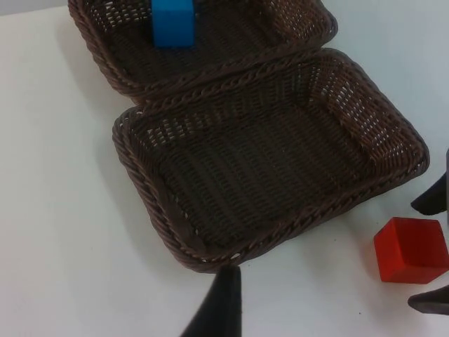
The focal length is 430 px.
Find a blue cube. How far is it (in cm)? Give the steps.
Position in the image: (172, 21)
Edges: (152, 24), (193, 24)
Size in the image = 193 - 152 = 41 px
Real size ≈ 5.0 cm
Depth = focal length × real size / size in the image = 430 × 5.0 / 41 = 52.4 cm
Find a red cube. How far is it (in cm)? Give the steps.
Position in the image: (412, 249)
Edges: (411, 218), (411, 283)
Size in the image = 283 - 218 = 65 px
Real size ≈ 6.5 cm
Depth = focal length × real size / size in the image = 430 × 6.5 / 65 = 43.0 cm
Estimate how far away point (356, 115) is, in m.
0.509
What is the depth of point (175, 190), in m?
0.451
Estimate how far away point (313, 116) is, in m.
0.528
